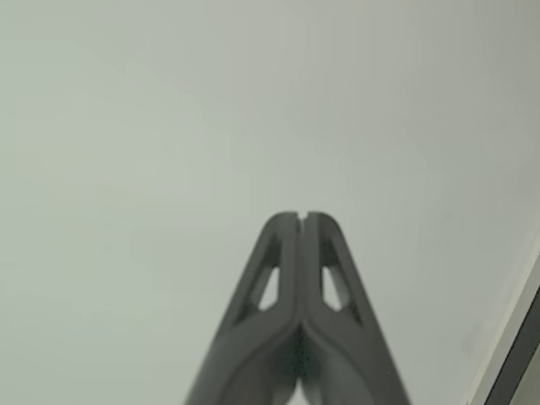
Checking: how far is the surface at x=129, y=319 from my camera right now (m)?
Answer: 0.810m
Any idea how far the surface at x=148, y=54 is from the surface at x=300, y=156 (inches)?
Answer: 7.9in
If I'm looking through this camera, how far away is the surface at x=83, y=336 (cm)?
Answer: 82.2cm
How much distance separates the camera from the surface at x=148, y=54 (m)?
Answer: 0.637m
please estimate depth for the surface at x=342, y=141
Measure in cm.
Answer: 69.4cm
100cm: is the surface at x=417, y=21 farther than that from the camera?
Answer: no
